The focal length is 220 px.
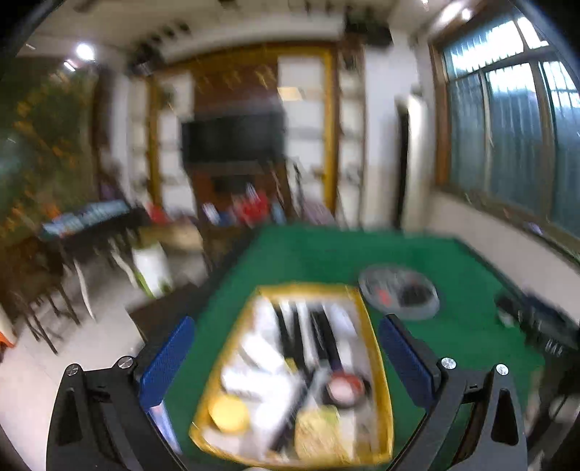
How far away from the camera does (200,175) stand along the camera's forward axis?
2451mm

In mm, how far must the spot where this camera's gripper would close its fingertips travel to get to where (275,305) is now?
280

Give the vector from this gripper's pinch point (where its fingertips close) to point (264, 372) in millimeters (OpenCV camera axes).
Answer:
(-29, 127, 131)

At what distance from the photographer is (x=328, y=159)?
220.8 centimetres

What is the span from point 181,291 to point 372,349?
88.0 cm

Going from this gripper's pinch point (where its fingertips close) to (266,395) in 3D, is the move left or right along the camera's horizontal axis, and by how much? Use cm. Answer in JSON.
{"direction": "left", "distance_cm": 2.6}

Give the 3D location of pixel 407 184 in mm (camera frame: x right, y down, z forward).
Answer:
(1163, -629, 1857)

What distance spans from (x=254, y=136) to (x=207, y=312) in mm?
2197

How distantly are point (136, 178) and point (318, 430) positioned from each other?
336.3 cm

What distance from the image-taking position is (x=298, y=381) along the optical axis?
0.860 feet

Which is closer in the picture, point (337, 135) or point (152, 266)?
point (152, 266)

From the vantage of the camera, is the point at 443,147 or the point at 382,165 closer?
the point at 443,147

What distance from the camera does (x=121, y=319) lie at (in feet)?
4.274

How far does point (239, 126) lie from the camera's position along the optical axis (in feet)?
6.916

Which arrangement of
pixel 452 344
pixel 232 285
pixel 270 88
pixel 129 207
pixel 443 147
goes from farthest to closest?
pixel 270 88 > pixel 443 147 > pixel 129 207 > pixel 232 285 > pixel 452 344

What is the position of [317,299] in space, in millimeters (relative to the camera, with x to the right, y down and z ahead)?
(57, 92, 407)

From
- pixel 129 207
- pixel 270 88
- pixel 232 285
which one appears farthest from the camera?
pixel 270 88

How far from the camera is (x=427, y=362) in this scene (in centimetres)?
6.2

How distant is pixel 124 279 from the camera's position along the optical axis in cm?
181.9

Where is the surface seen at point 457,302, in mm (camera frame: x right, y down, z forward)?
(402, 124, 399)

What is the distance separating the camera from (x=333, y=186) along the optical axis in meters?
2.320

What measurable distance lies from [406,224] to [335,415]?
7.191 feet

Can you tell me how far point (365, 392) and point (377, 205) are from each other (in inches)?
95.20

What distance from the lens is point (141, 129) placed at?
7.329ft

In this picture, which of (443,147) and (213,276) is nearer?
(213,276)

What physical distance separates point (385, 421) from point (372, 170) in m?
2.428

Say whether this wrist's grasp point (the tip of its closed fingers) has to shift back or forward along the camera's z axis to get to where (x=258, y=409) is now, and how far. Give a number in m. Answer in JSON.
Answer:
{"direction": "forward", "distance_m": 0.089}
